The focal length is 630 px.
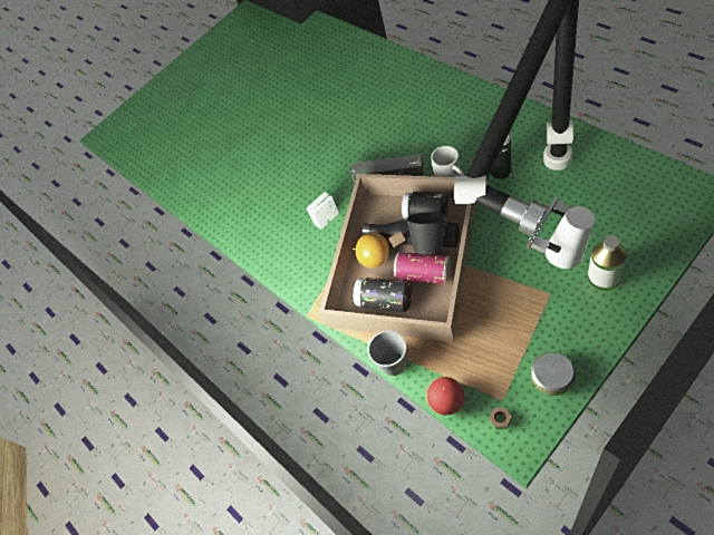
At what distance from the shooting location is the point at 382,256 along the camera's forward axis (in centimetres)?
147.4

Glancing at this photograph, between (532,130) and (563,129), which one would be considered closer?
(563,129)

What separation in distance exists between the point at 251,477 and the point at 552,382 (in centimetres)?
121.4

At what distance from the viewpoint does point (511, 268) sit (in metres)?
1.449

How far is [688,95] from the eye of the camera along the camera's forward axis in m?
2.491

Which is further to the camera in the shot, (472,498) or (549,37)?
(472,498)

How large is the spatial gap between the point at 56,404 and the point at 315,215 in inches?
58.94

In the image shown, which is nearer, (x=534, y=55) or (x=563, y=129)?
(x=534, y=55)

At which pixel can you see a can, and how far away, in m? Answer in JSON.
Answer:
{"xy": [422, 268], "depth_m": 1.426}

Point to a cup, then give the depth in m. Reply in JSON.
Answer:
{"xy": [427, 233], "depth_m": 1.399}

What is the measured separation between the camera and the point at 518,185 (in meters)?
1.563

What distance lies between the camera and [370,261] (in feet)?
4.832

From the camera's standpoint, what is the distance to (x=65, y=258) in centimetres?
162.7

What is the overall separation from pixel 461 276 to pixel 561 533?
91.1 centimetres

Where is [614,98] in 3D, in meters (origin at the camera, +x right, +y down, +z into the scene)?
(1.056, -0.694, 2.566)

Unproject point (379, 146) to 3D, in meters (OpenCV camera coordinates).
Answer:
(0.063, -0.336, 1.734)

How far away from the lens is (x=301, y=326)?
2346 millimetres

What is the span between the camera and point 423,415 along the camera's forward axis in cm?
206.8

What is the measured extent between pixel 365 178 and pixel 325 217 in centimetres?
14.4
